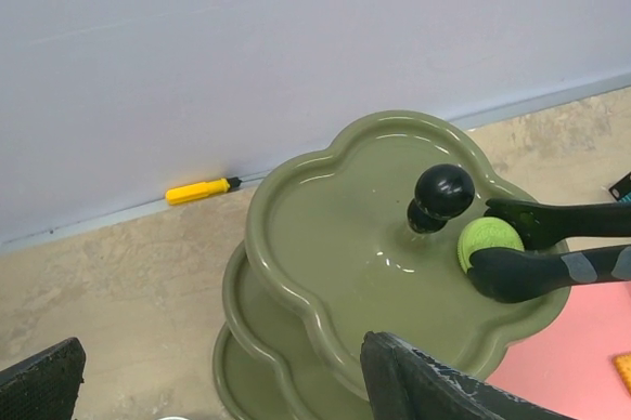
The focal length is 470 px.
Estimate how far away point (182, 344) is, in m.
0.523
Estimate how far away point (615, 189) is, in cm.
60.0
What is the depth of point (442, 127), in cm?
32.9
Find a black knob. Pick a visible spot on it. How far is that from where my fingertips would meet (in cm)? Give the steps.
Where the fingertips would meet: pixel (229, 343), depth ~ 14.8 cm
Black knob: pixel (443, 192), depth ~ 23.7 cm
Ahead = object depth - fingertip depth = 23.7 - 14.8 = 8.9 cm
Right of the fingertips ~ 10.4 cm
Down from the fingertips ~ -6.2 cm
Straight-line distance = sqrt(ahead**2 + right**2 + down**2) = sqrt(8.9**2 + 10.4**2 + (-6.2)**2) = 15.0 cm
